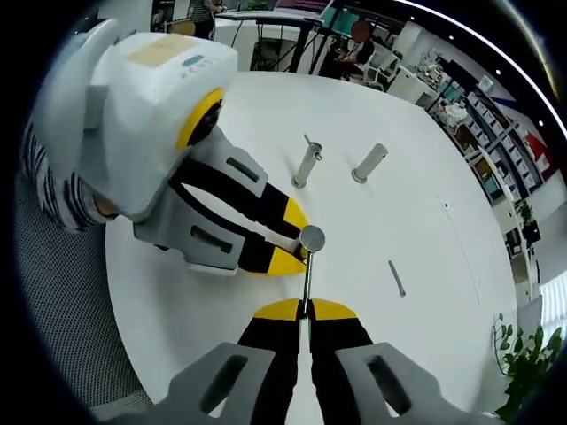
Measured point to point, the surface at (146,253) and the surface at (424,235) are 38.7 centimetres apart.
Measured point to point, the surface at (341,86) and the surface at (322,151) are 35.3 centimetres apart.
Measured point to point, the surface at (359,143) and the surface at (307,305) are 30.2 centimetres apart.
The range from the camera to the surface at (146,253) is 14.3 centimetres.
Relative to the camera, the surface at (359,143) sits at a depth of 31.4 centimetres.
